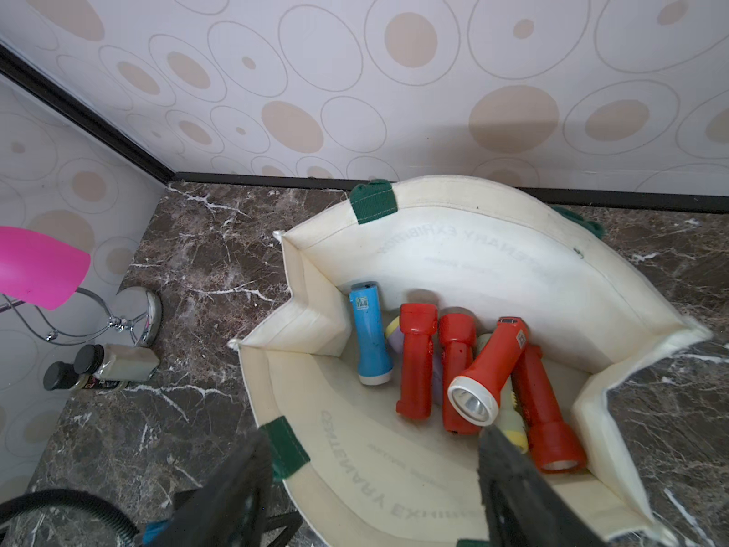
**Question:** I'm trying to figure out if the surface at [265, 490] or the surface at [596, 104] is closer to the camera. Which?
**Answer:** The surface at [265, 490]

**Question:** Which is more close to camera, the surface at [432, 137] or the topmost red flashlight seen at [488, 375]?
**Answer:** The topmost red flashlight seen at [488, 375]

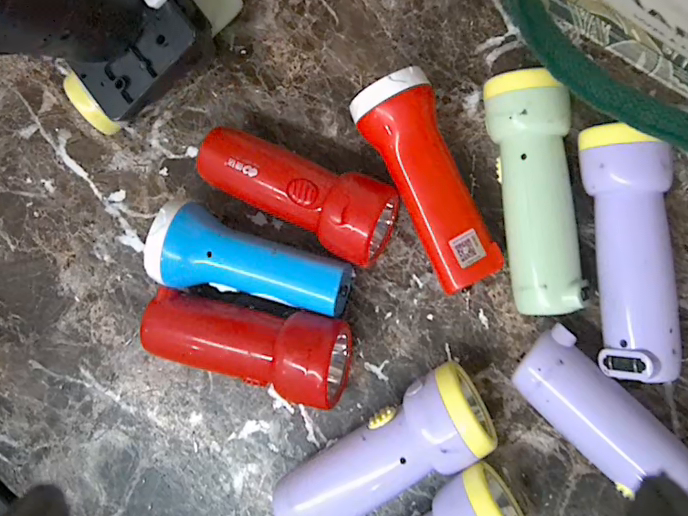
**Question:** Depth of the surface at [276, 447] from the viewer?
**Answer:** About 416 millimeters

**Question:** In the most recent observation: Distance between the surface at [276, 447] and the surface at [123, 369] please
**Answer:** About 109 millimeters

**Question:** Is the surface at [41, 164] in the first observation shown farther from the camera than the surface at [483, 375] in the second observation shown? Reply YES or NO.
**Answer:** YES

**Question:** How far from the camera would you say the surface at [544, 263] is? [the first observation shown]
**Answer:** About 255 millimeters

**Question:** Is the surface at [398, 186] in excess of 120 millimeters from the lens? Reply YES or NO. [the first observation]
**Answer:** YES

